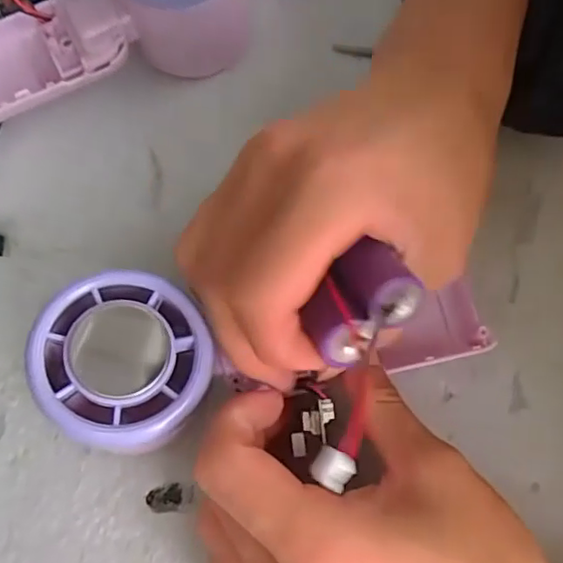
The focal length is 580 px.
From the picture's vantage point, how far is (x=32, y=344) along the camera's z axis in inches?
7.06

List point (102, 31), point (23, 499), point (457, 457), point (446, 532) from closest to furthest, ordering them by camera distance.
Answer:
point (446, 532) < point (457, 457) < point (23, 499) < point (102, 31)

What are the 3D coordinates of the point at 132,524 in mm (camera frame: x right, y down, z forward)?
(-55, 90, 213)

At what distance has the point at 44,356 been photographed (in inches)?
7.01

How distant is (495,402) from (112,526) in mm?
155

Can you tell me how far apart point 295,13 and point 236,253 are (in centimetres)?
17.6

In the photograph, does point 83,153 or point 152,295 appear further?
point 83,153

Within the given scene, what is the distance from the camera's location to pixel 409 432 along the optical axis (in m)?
0.184

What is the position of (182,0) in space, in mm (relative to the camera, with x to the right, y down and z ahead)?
(-39, -110, 235)

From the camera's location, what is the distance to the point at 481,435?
8.85 inches

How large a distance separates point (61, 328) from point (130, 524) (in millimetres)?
82

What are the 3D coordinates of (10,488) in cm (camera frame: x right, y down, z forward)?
(-10.1, 7.8, 21.7)

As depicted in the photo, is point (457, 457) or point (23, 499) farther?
point (23, 499)

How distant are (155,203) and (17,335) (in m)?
0.080

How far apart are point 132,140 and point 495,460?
210 mm

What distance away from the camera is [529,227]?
0.830ft

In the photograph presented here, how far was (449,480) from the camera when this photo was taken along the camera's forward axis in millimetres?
173

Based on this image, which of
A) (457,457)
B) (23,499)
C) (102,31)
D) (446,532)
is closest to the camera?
(446,532)

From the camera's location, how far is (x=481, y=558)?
0.157 meters

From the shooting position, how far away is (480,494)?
0.563 ft

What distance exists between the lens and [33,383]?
0.574ft

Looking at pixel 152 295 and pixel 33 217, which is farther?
pixel 33 217

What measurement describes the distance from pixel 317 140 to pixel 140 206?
12.3cm
